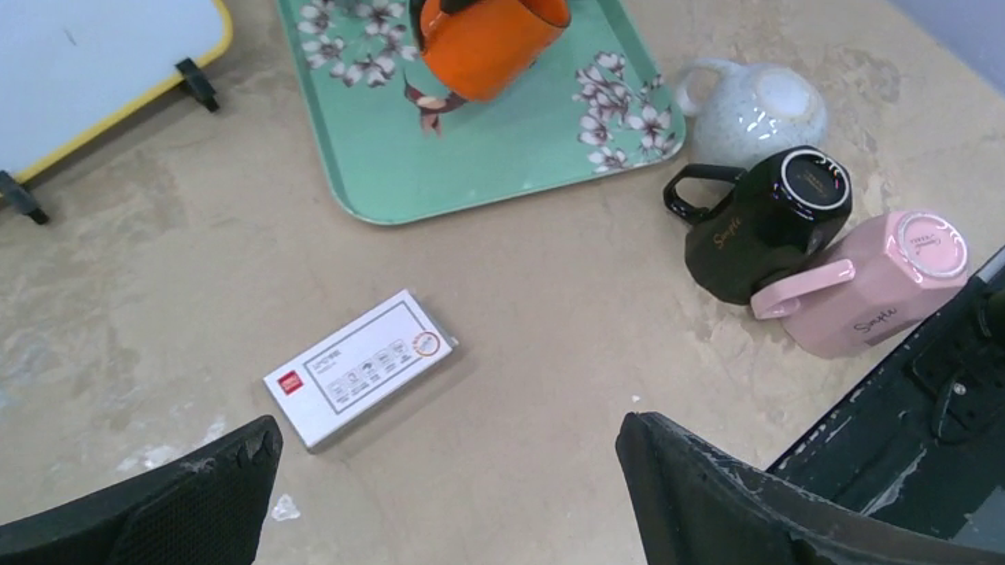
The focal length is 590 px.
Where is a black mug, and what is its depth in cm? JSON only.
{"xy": [778, 218], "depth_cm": 38.2}
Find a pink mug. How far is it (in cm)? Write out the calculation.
Pixel: (890, 273)
Edge pixels: (836, 243), (895, 332)
Size in pixels = √((895 - 836)² + (332 - 243)²) = 107 px
Actual size ≈ 7.3 cm
Distance from the camera = focal length × actual size / size in pixels = 590 × 7.3 / 107 = 40.3 cm
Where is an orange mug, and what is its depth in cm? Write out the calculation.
Pixel: (483, 40)
Edge pixels: (420, 46), (546, 46)
Size in pixels = 546 - 420 = 126 px
Actual size ≈ 9.2 cm
Distance from the camera = focal length × actual size / size in pixels = 590 × 9.2 / 126 = 43.1 cm
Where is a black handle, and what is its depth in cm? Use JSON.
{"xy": [697, 170], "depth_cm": 43.8}
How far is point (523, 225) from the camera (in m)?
0.47
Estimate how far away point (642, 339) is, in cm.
45.0
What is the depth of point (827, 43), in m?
0.59
